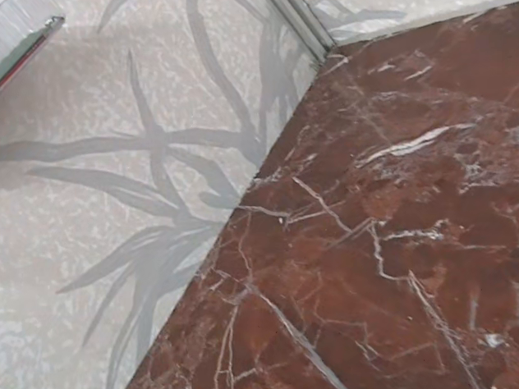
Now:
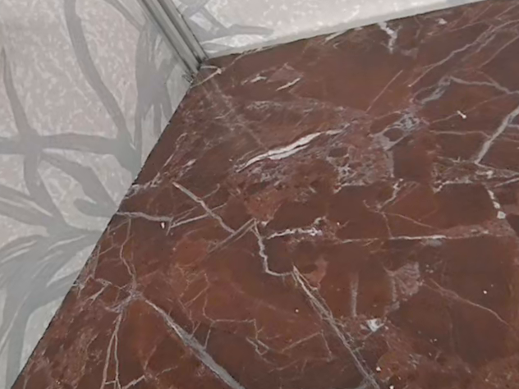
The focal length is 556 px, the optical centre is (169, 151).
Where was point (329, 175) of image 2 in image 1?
[456, 173]
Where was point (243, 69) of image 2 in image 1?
[371, 57]
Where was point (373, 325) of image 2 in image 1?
[492, 340]
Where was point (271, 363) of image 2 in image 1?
[379, 370]
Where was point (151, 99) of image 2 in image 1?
[276, 91]
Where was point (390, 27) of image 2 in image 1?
out of view
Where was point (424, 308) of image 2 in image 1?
out of view
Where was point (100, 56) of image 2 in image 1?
[223, 51]
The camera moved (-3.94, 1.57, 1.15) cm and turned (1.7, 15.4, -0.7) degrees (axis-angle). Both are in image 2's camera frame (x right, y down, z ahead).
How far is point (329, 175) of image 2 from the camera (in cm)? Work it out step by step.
Same point in image 1: (456, 173)
Lens distortion: small
Corrected for the turn = (456, 173) rotated by (-1.7, -15.4, 0.7) degrees = (286, 189)
Shift in x = 286 - 329 = -43 px
Pixels from centre = 286 - 169 = 117 px
Depth = (focal length × move right - pixels from centre × move ahead) / shift = (556 × (-3.94) - 117 × 1.15) / (-43) = (-2190.64 - 134.55) / (-43) = -2325.19 / (-43) = 54.1 cm
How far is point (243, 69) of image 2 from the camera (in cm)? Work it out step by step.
Same point in image 1: (371, 57)
Lens distortion: small, but non-square pixels can throw off triangulation
Depth ≈ 76.4 cm
